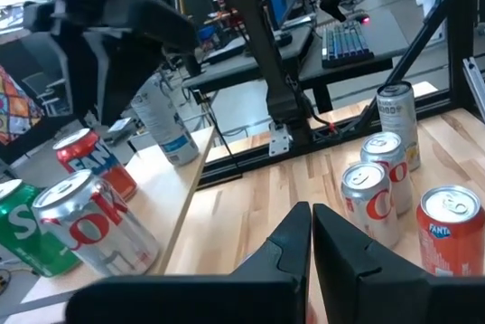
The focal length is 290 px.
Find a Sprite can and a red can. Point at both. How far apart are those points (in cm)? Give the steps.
Sprite can: pixel (20, 233), depth: about 32.8 cm
Red can: pixel (84, 152), depth: about 42.3 cm
Difference in the image plane: about 9.5 cm
Depth difference = 42.3 - 32.8 = 9.5 cm
Distance = sqrt(difference in the image plane^2 + depth difference^2) = sqrt(9.5^2 + 9.5^2) = 13.4 cm
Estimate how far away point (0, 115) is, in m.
4.496
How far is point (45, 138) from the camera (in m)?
4.835
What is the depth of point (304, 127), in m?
0.674
